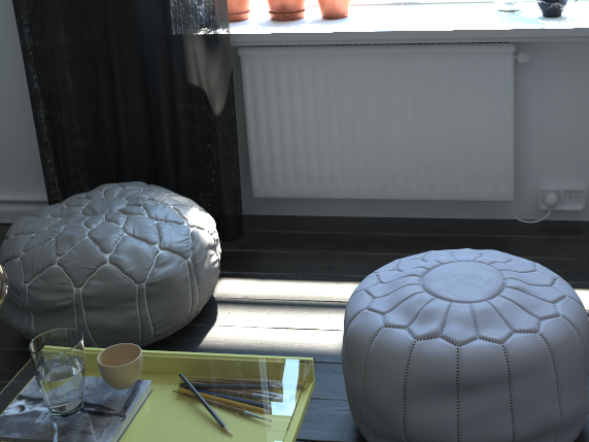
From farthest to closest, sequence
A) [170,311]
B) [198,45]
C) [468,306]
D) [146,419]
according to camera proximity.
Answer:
1. [146,419]
2. [198,45]
3. [170,311]
4. [468,306]

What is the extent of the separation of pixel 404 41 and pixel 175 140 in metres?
0.91

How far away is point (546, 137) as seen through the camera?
327 centimetres

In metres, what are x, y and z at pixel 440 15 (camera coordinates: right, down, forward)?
(0.54, -0.76, 3.28)

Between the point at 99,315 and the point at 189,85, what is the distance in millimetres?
968

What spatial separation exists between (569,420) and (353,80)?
157cm

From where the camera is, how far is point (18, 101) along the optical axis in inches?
140

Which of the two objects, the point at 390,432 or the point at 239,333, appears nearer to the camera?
the point at 390,432

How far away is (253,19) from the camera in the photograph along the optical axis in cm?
346

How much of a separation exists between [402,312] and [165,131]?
1.46 meters

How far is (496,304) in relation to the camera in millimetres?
2101

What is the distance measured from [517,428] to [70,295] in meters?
1.29

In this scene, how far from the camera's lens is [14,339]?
291cm

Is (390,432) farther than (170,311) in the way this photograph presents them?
No

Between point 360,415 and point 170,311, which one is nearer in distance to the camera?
point 360,415

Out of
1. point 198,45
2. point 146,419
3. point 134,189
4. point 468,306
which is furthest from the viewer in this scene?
point 146,419

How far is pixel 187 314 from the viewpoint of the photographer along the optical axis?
280 centimetres

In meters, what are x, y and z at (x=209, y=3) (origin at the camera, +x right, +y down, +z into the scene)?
(-0.29, -0.74, 3.05)

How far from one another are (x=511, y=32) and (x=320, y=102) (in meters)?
0.74

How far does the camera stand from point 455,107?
3.20 m

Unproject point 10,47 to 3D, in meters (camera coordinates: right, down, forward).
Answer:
(-1.08, -0.66, 3.48)

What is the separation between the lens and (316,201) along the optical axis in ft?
11.7

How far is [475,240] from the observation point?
3.29 meters
